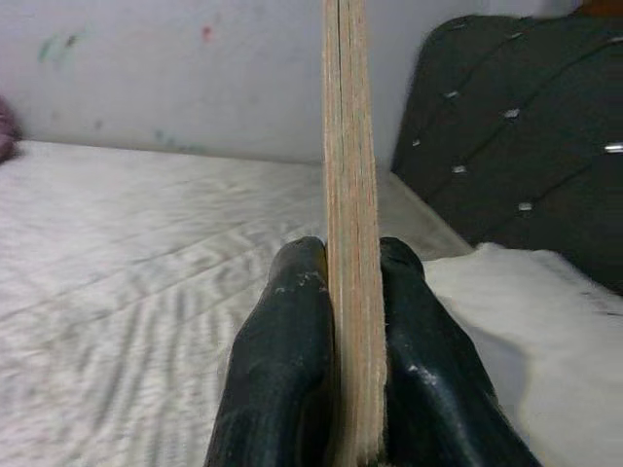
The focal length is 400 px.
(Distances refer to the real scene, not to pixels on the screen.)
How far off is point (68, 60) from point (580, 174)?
1370 millimetres

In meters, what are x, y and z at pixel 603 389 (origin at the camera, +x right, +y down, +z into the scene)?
(0.330, 0.180, 0.455)

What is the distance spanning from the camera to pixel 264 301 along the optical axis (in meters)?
0.072

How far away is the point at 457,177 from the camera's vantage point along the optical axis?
110.4 cm

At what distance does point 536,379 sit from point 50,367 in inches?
25.21

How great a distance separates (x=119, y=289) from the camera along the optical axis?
2.293ft

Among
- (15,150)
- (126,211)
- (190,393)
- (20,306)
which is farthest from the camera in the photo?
(15,150)

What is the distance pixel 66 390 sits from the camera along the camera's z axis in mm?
516

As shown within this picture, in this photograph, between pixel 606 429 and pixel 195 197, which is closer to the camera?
pixel 606 429

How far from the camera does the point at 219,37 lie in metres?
1.218

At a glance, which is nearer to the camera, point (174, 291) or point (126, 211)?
point (174, 291)

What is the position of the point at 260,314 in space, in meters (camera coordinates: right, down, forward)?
(-0.009, 0.014, 0.069)

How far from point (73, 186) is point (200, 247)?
0.426 m

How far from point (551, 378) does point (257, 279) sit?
1.677 feet

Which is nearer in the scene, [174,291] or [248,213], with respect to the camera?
[174,291]

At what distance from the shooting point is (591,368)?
0.475 meters

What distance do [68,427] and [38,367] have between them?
117mm

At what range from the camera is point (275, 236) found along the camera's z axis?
3.087 ft

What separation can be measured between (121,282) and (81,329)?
0.122m

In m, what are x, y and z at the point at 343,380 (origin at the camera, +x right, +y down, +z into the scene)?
(0.005, 0.024, 0.064)

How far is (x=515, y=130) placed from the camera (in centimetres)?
90.6

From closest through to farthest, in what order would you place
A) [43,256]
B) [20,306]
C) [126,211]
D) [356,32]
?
[356,32] → [20,306] → [43,256] → [126,211]

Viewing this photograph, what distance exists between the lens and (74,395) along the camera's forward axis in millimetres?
512
